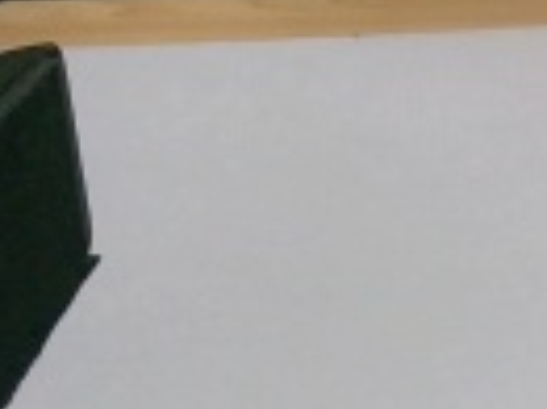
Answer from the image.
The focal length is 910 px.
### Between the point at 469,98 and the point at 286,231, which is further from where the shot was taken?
The point at 469,98 sits farther back.

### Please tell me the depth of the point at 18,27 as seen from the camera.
Somewhere near 51.2 cm.

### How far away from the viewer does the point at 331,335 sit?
Estimated at 28.8 cm.

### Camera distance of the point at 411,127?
Roughly 38.2 cm from the viewpoint.

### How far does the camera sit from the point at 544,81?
Around 40.8 cm.

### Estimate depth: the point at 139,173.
Somewhere near 36.2 cm.

